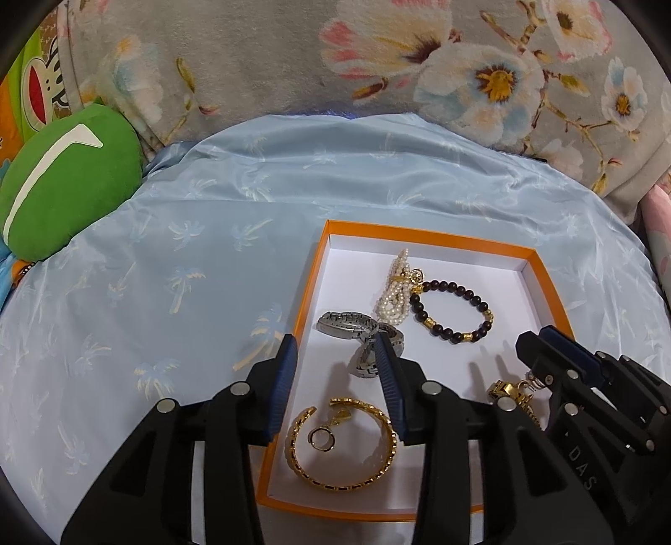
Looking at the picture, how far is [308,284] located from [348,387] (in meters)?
0.071

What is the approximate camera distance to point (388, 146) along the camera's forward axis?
290 millimetres

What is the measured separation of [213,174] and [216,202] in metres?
0.057

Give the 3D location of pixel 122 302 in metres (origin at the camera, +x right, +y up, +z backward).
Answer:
(-0.203, -0.028, -0.183)

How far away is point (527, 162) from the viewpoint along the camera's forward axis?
32.6 centimetres

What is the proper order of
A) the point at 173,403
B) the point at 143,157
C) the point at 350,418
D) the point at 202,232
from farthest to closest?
the point at 143,157
the point at 202,232
the point at 350,418
the point at 173,403

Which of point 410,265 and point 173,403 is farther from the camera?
point 410,265

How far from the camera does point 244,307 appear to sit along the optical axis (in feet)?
0.621

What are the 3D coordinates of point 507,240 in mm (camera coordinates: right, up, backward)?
(199, 37, -249)

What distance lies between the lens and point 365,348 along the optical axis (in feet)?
0.509

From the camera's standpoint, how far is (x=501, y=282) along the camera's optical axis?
20.8cm

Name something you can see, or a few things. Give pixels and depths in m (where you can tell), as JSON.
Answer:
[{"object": "pearl strand", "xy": [394, 294]}, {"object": "gold bangle", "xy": [342, 449]}, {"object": "small hoop earring", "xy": [322, 438]}, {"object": "floral blanket", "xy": [294, 55], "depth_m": 0.262}, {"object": "orange box", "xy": [313, 289], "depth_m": 0.177}, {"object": "dark bead bracelet", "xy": [455, 315]}]

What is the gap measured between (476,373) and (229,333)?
0.178m

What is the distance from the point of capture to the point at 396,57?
0.254 m

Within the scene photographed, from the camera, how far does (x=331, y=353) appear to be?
164 mm

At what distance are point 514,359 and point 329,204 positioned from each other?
0.801 feet

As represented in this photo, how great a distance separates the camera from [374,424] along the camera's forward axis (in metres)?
0.130

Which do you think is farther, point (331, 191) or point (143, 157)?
point (143, 157)
